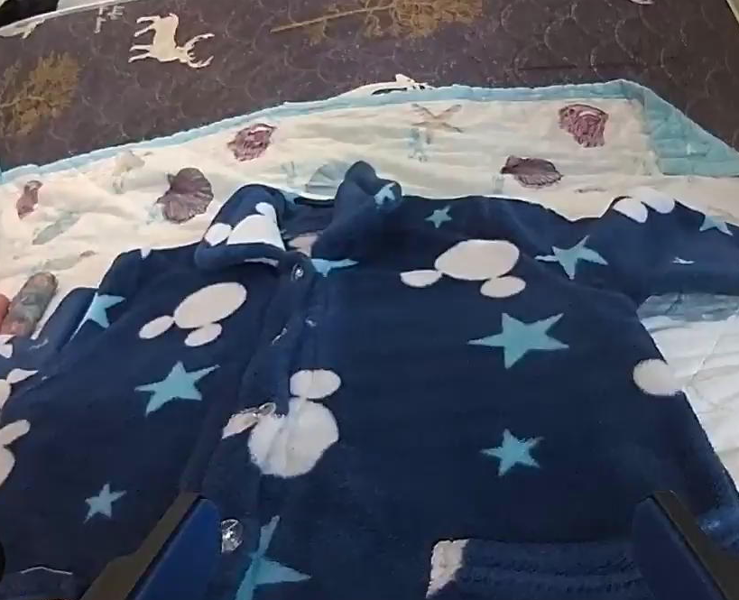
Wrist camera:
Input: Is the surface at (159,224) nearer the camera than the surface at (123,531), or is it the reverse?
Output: surface at (123,531)
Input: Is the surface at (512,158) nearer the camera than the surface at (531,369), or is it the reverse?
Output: surface at (531,369)
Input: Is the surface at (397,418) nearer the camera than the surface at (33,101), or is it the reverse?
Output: surface at (397,418)
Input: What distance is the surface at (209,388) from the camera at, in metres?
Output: 0.298
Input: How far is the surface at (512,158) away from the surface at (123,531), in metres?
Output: 0.746
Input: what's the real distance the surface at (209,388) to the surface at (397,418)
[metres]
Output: 0.113
